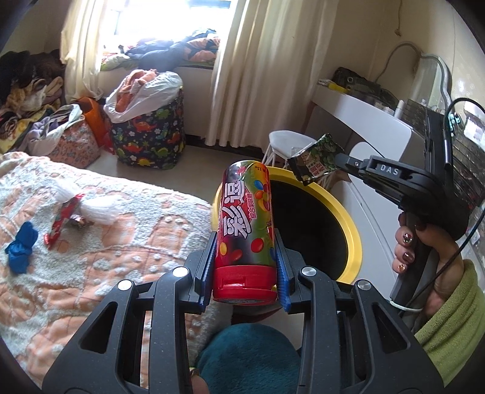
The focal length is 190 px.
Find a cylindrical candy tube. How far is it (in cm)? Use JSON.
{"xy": [245, 274], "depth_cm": 8.5}
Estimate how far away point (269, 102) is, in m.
1.147
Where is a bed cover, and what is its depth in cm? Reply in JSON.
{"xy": [162, 225], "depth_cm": 25.6}
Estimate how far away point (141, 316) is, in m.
0.062
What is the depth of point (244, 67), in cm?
96.5
